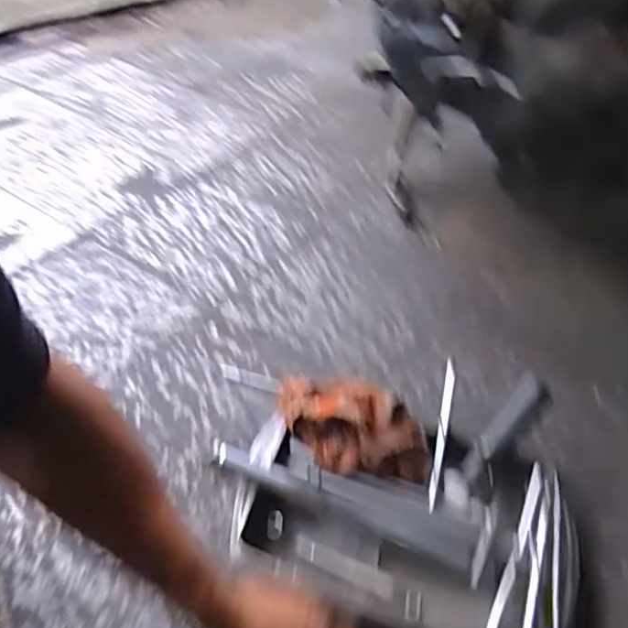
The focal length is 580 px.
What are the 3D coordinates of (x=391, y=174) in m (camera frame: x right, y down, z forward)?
(0.157, -0.284, 1.183)

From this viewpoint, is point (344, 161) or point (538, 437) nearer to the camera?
point (538, 437)

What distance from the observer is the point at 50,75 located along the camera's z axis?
1.508 meters

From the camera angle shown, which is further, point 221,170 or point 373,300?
point 221,170

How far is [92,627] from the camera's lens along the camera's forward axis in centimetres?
56.9

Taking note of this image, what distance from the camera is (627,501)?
737 mm

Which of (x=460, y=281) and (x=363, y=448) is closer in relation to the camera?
(x=363, y=448)

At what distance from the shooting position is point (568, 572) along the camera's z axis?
0.592m

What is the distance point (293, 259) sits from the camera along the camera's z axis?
3.346 feet

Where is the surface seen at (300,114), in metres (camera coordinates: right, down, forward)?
(-0.033, -0.493, 1.439)

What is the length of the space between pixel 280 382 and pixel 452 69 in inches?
23.24

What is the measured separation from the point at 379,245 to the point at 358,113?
54.3 cm

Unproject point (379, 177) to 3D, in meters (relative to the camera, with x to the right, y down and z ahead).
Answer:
(0.133, -0.278, 1.183)

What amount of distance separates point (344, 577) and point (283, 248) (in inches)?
23.01

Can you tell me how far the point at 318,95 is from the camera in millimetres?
1528

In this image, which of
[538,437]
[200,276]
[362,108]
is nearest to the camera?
[538,437]

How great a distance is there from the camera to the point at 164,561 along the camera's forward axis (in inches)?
16.76

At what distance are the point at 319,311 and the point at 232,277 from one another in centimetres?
16.1

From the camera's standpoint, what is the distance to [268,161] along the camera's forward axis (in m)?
1.257

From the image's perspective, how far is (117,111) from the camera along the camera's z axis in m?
1.348

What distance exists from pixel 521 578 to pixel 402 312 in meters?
0.443

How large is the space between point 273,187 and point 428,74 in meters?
0.373

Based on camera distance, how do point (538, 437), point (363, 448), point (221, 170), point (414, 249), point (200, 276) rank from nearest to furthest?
1. point (363, 448)
2. point (538, 437)
3. point (200, 276)
4. point (414, 249)
5. point (221, 170)
